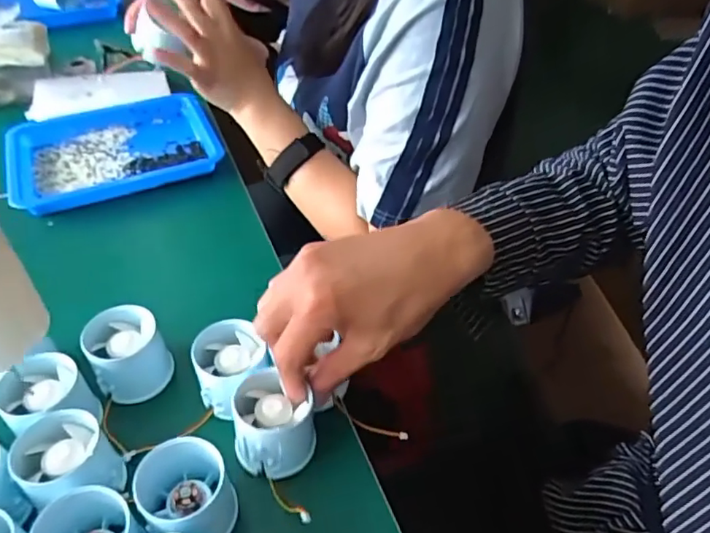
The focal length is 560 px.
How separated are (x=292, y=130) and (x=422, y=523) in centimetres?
43.8

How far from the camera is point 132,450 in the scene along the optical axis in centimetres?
39.0

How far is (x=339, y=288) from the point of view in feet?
1.05

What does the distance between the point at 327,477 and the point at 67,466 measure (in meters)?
0.17

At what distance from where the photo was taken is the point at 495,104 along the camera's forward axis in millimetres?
530

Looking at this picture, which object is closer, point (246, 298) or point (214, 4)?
point (214, 4)

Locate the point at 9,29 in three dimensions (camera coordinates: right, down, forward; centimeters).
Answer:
(-45.7, -31.4, 74.0)

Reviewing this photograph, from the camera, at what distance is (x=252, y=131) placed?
572 mm

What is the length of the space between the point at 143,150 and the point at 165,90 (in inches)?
5.98

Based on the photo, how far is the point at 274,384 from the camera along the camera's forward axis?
1.253 ft

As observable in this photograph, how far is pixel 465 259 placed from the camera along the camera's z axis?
13.94 inches

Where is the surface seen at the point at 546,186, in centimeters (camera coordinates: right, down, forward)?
(14.4, -6.0, 42.0)

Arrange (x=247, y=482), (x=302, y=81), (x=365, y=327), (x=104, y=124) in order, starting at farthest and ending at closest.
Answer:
(x=104, y=124) > (x=302, y=81) > (x=247, y=482) > (x=365, y=327)

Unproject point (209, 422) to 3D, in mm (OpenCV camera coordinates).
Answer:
(-107, 114, 409)

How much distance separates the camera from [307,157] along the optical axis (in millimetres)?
563

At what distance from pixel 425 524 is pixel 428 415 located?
0.11m

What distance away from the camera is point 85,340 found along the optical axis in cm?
41.3

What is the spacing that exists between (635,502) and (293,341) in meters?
0.34

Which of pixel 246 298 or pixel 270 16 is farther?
pixel 270 16

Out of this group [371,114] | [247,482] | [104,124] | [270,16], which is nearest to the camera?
[247,482]

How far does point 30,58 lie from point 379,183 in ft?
1.69

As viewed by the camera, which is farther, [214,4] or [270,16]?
[270,16]

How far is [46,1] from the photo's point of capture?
0.97 m
